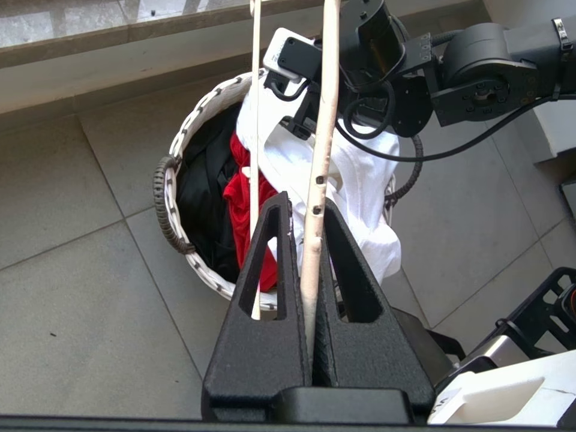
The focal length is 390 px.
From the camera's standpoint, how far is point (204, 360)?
84.7 centimetres

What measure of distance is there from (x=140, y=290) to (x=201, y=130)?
38.8 cm

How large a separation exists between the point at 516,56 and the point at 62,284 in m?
0.806

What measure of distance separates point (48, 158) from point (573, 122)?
160.7cm

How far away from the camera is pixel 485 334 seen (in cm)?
126.3

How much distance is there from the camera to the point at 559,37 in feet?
1.020

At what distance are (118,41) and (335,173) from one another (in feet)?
1.402

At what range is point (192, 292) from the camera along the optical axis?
0.864 m

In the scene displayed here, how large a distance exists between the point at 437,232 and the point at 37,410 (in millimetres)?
1127

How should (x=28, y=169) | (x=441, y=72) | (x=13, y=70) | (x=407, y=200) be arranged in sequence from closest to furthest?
(x=441, y=72) < (x=13, y=70) < (x=28, y=169) < (x=407, y=200)

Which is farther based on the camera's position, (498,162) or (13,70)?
(498,162)

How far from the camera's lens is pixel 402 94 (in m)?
0.373

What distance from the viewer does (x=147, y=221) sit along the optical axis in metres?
0.847

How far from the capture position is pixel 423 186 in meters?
1.256

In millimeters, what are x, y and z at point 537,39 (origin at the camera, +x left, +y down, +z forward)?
(-194, -138, 318)

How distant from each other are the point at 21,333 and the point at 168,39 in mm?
621

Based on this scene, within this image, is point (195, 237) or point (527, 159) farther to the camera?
point (527, 159)

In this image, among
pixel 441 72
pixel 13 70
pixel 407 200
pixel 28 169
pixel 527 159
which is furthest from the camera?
pixel 527 159

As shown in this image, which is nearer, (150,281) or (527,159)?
(150,281)

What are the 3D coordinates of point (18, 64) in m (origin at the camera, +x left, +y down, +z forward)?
(0.405, -0.228, 0.561)

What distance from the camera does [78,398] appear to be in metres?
0.727

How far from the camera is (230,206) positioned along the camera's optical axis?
0.586m

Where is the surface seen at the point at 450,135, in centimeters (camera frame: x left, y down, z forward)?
(-54.6, -27.1, 135.5)
